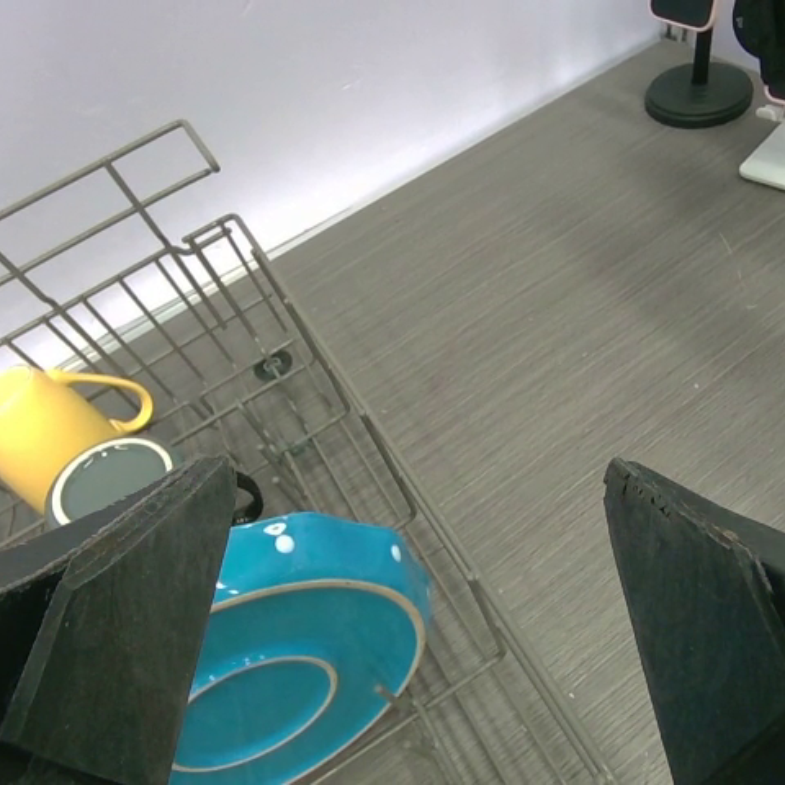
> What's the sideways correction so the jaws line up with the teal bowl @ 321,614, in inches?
1.7 inches left to line up with the teal bowl @ 321,614.
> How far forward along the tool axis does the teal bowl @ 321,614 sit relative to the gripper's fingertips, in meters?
Estimated 0.020 meters.
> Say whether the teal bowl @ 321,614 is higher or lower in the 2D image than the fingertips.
The teal bowl @ 321,614 is lower in the 2D image.
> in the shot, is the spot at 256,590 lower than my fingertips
Yes.
